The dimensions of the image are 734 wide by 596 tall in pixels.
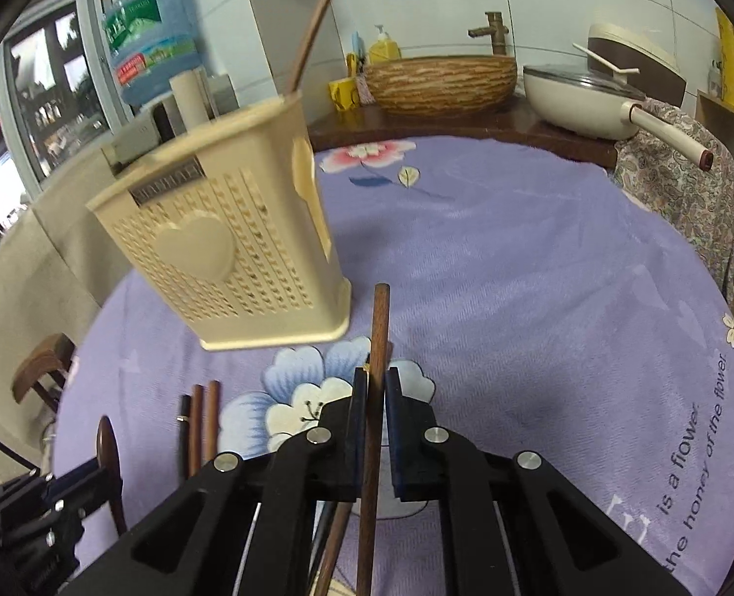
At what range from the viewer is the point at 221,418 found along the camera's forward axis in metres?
0.183

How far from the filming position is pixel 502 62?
44.0 cm

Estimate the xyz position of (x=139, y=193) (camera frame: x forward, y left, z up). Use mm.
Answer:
(120, 121, 55)

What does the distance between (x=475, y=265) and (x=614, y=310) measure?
0.381 feet

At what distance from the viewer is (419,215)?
295mm

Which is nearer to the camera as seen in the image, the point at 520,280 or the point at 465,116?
the point at 520,280

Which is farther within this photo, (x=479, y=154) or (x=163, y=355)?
(x=479, y=154)

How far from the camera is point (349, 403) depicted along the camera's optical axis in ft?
0.315

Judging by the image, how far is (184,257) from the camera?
0.507 ft

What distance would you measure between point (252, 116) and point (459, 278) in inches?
7.04

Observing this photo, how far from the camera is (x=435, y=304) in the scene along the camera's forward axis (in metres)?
0.212

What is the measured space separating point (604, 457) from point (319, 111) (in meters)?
1.006

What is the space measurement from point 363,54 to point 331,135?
1.559 feet

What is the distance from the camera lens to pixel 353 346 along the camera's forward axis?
0.203 metres

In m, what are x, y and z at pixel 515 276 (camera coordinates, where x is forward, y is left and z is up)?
(0.208, -0.111, 0.016)

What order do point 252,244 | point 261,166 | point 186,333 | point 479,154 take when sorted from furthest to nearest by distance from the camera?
point 479,154, point 186,333, point 252,244, point 261,166

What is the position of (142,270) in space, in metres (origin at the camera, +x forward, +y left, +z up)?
(0.163, 0.153, 0.019)

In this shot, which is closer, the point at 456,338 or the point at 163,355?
the point at 456,338

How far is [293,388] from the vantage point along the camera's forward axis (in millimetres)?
190

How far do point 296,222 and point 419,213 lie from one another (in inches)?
7.26

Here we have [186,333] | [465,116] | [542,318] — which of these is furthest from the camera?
[465,116]

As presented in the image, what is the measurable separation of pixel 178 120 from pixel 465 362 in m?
0.804

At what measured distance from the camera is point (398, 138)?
1.855 ft
